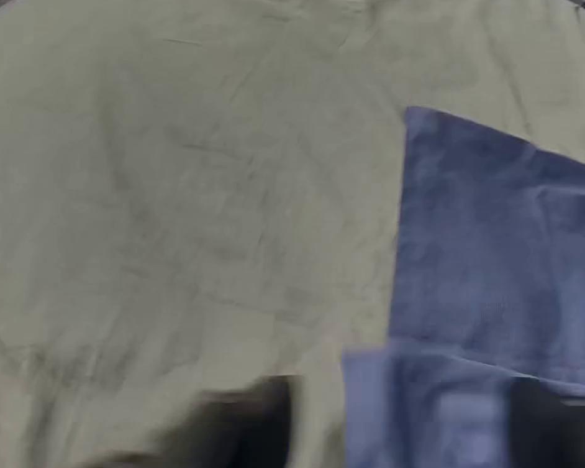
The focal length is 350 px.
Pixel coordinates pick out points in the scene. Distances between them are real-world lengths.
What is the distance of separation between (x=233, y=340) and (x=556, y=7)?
747 mm

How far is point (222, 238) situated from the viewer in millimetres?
176

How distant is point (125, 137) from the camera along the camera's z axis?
0.221 m

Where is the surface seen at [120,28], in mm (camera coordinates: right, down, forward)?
(-198, -206, 317)

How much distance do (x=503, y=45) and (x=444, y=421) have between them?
37.9 centimetres

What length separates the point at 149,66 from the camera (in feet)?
0.877

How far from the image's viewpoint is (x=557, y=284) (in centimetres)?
14.9

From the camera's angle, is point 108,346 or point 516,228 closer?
point 108,346

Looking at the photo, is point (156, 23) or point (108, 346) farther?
point (156, 23)

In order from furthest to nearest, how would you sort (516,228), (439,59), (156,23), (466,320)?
(156,23)
(439,59)
(516,228)
(466,320)

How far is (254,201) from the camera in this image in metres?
0.188

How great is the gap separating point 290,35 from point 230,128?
133mm

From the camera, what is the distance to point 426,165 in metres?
0.198

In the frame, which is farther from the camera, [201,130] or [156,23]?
[156,23]

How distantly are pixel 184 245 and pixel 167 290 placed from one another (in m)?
0.024

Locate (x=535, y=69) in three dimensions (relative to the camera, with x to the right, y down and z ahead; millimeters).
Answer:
(239, -175, 278)

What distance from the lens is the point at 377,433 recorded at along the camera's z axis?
125mm

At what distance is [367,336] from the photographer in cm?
14.5

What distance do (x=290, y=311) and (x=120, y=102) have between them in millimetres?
204

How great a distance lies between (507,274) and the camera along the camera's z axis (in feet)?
0.508

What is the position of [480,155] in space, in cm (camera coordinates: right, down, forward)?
(12.0, -5.2, 20.2)

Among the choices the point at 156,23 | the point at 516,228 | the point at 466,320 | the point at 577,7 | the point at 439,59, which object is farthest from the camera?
the point at 577,7

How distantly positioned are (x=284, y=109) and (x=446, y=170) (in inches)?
4.46
